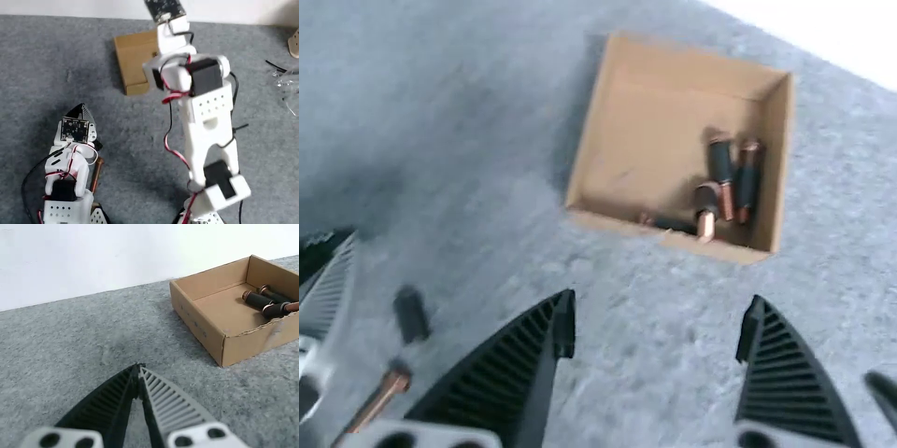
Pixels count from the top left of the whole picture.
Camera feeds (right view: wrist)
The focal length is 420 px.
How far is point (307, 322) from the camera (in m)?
0.20
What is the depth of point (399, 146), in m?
0.35
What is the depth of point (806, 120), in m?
0.38
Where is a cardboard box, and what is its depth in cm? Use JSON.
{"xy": [654, 121], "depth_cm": 36.7}
